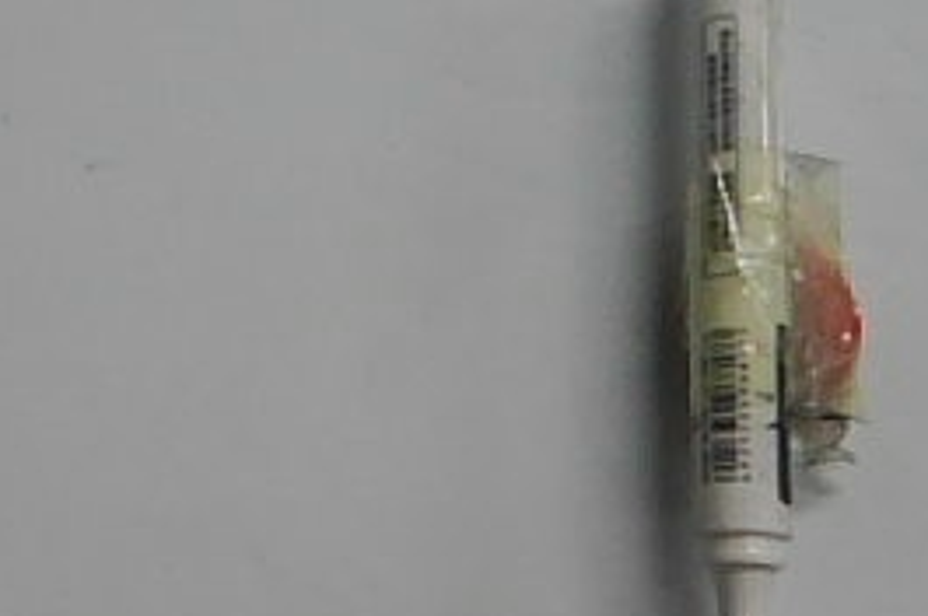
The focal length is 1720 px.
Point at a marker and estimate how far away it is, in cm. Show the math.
Position in the image: (737, 204)
Edge pixels: (688, 290), (789, 290)
Span in the image = 789 - 688 = 101 px
Physical span ≈ 1.6 cm
Distance = focal length · physical span / span in the image = 1720 · 1.6 / 101 = 27.2 cm
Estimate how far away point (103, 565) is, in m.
0.279
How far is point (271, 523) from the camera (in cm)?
28.1
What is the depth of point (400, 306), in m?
0.292
